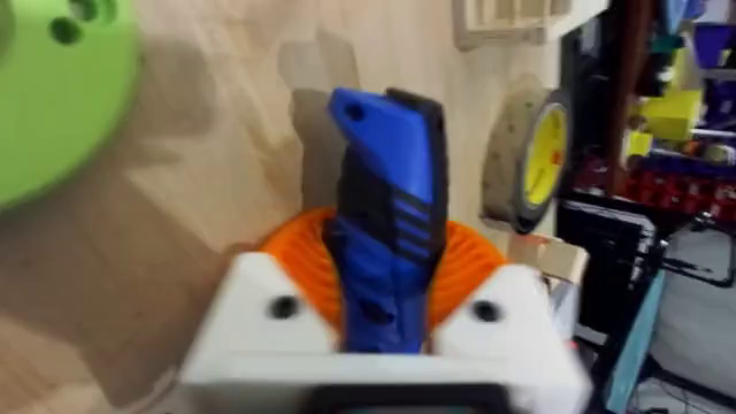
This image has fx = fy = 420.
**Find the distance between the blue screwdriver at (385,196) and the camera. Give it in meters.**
~0.163 m

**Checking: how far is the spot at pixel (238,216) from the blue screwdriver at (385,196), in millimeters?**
~58 mm

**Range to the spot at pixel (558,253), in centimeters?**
~36.5 cm

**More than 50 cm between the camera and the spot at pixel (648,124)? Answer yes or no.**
yes

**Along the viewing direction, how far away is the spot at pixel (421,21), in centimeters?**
~22.0 cm

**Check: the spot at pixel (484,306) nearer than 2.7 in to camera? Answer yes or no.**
no

